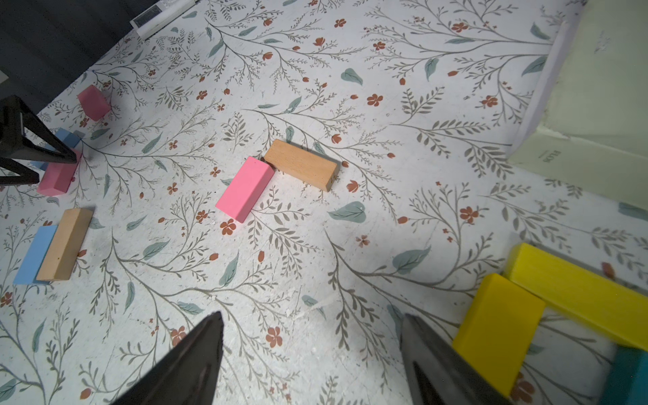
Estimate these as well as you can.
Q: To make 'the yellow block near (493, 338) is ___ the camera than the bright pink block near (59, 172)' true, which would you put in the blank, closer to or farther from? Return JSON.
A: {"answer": "closer to"}
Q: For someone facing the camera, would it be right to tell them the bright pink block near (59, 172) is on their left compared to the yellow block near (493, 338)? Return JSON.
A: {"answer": "no"}
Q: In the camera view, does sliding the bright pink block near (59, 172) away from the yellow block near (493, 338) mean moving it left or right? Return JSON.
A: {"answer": "left"}
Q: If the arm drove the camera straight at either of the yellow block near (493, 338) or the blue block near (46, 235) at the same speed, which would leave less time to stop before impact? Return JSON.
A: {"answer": "the yellow block"}
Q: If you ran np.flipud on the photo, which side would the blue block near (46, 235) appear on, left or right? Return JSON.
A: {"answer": "left"}
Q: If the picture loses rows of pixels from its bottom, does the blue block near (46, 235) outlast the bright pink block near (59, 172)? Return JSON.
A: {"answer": "no"}
